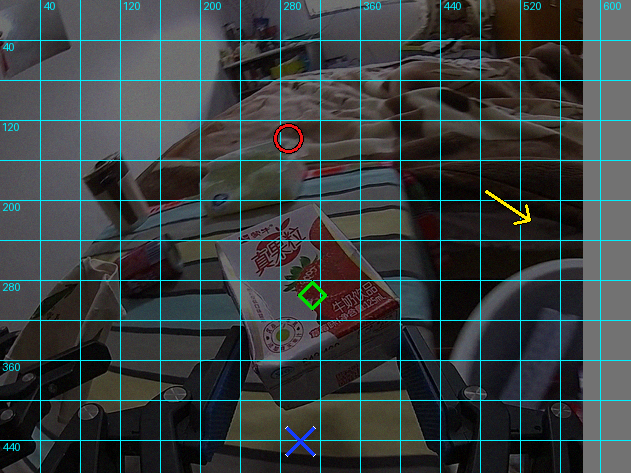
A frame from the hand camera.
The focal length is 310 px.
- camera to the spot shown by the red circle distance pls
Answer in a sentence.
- I'd estimate 77.9 cm.
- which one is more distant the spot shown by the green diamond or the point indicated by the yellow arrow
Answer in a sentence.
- The point indicated by the yellow arrow, it's more distant.
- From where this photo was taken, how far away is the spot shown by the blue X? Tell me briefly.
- Approximately 16.6 cm.
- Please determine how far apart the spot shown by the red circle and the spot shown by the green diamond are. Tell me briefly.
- Around 72.7 cm.
